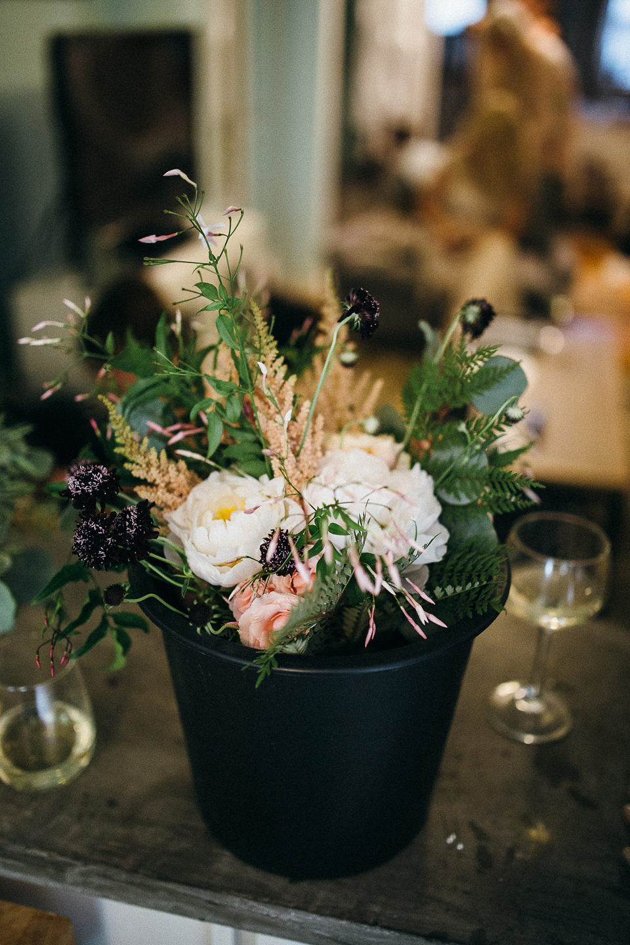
Width-wise, the floral arrangement @ (285, 472) comes in at 13 inches.
